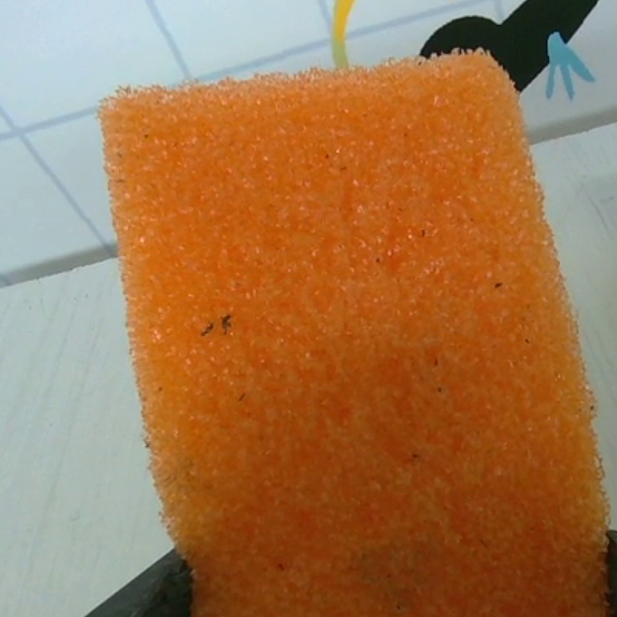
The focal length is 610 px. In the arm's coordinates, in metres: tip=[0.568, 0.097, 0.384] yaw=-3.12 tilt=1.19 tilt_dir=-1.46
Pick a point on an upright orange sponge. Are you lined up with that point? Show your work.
Upright orange sponge: pixel (372, 392)
Spot straight below the gripper: (405, 566)
Error right in the picture ~ 0.000 m
Error up in the picture ~ 0.016 m
Picture right, in the arm's axes = (cos(yaw), sin(yaw)) = (cos(-3.12), sin(-3.12)) = (-1.000, -0.022)
Picture up, in the arm's axes = (-sin(yaw), cos(yaw)) = (0.022, -1.000)
Move = error right * picture right + error up * picture up = 0.000 * (-1.000, -0.022) + 0.016 * (0.022, -1.000) = (0.000, -0.016) m
Target = tip + move = (0.568, 0.097) + (0.000, -0.016) = (0.568, 0.081) m
Length of the move = sqrt(0.000**2 + (-0.016)**2) = 0.016 m
Lined up (within 0.02 m)? 0.016 < 0.02, so yes
